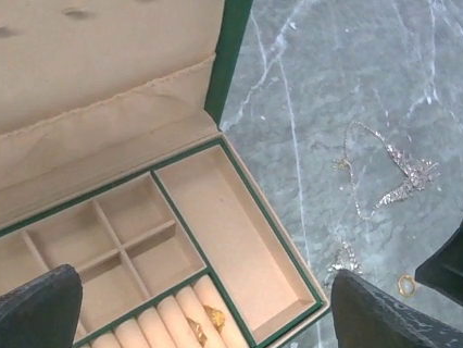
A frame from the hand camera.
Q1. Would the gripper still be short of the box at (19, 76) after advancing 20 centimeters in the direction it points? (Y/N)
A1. N

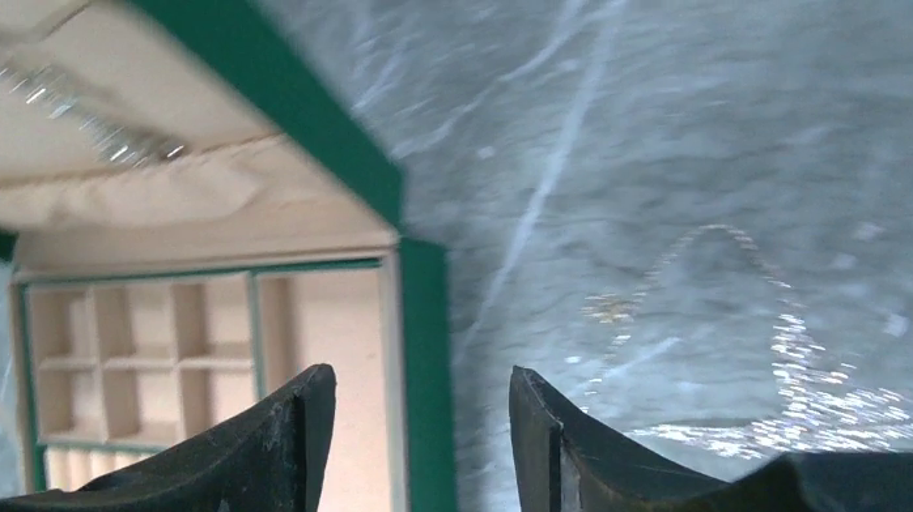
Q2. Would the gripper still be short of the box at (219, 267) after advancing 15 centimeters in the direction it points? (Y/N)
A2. N

